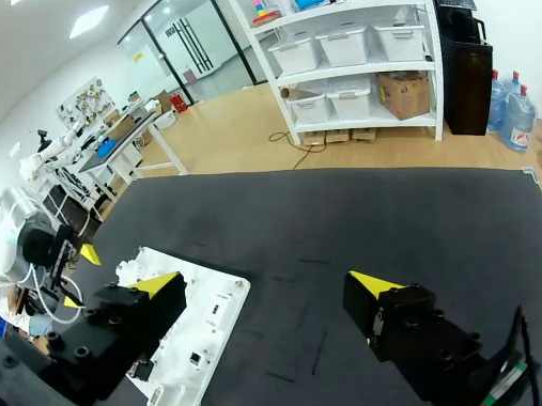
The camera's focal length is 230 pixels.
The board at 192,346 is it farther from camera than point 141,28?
no
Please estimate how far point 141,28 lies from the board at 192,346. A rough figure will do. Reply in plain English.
About 416 centimetres apart.
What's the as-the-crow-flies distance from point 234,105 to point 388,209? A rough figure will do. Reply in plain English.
Around 292 centimetres.
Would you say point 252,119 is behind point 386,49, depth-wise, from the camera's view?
yes
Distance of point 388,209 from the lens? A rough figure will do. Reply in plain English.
Estimated at 29 centimetres.
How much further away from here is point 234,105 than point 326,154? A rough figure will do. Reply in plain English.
Around 129 centimetres deeper.
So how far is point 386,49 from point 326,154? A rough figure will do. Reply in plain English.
It's about 83 centimetres.
